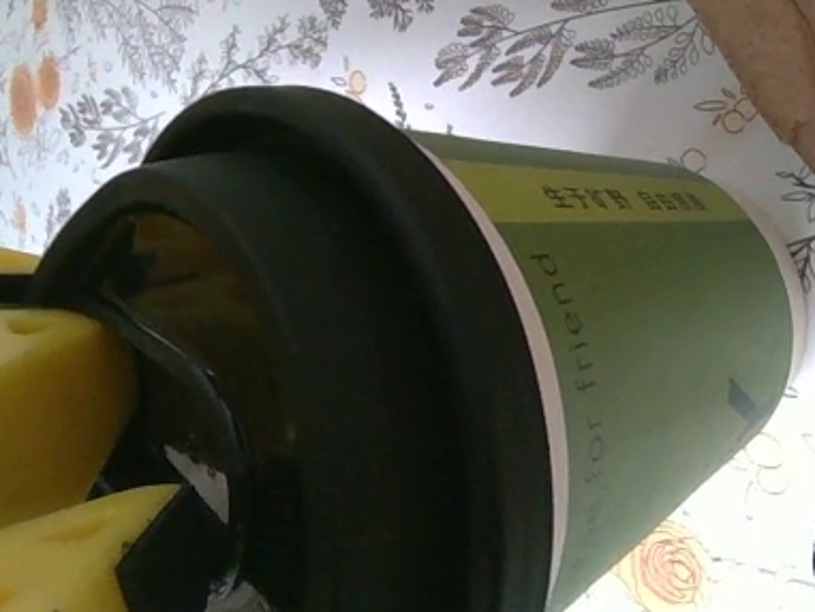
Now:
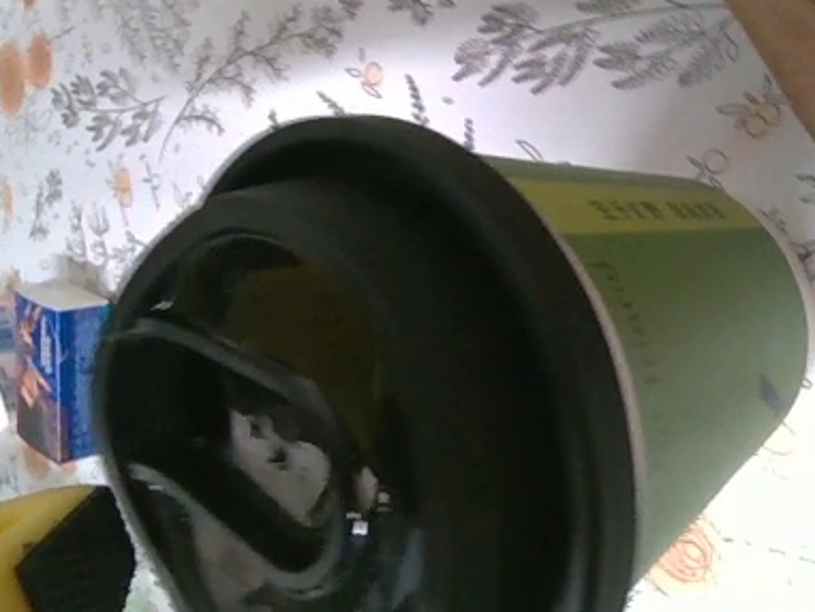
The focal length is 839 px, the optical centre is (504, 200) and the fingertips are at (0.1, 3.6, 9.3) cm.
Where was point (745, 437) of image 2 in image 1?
[710, 448]
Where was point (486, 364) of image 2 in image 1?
[382, 364]
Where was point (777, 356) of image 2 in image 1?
[753, 361]
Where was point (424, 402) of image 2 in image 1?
[308, 403]
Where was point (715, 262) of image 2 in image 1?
[686, 257]
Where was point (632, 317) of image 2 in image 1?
[569, 315]
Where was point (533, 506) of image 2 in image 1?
[434, 518]
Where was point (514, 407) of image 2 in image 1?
[412, 410]
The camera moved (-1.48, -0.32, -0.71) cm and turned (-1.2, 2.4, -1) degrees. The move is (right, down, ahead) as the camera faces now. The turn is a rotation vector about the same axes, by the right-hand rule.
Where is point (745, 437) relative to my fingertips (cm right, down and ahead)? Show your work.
In image 1: (710, 448)
Lens distortion: small
Without the rotation = (710, 448) rotated by (1.2, -2.4, 1) degrees = (668, 430)
Disparity in x = 668 - 745 = -77 px
Pixels from centre = 668 - 504 = 164 px
Depth = (focal length × move right - pixels from centre × move ahead) / disparity = (839 × (-1.48) - 164 × (-0.71)) / (-77) = (-1241.72 - (-116.44)) / (-77) = -1125.28 / (-77) = 14.6 cm
Right of the camera = (x - centre x) × depth / focal length = (745 - 504) × 14.6 / 839 = 4.2 cm
Down from the camera = (y - centre y) × depth / focal length = (437 - 200) × 14.6 / 839 = 4.1 cm
From the fingertips = (right, down, depth) - fingertips = (4.2, 4.1, 14.6) - (0.1, 3.6, 9.3) = (4.1, 0.5, 5.3) cm
Would the fingertips close on that exact spot? no
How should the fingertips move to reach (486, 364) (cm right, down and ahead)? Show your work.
In image 1: (382, 364)
Lens distortion: small
Without the rotation = (382, 364) rotated by (1.2, -2.4, 1) degrees = (344, 344)
Disparity in x = 344 - 486 = -142 px
Pixels from centre = 344 - 504 = -160 px
Depth = (focal length × move right - pixels from centre × move ahead) / disparity = (839 × (-1.48) - (-160) × (-0.71)) / (-142) = (-1241.72 - 113.6) / (-142) = -1355.32 / (-142) = 9.5 cm
Right of the camera = (x - centre x) × depth / focal length = (486 - 504) × 9.5 / 839 = -0.2 cm
Down from the camera = (y - centre y) × depth / focal length = (364 - 200) × 9.5 / 839 = 1.9 cm
From the fingertips = (right, down, depth) - fingertips = (-0.2, 1.9, 9.5) - (0.1, 3.6, 9.3) = (-0.3, -1.7, 0.2) cm
Would the fingertips close on that exact spot? maybe
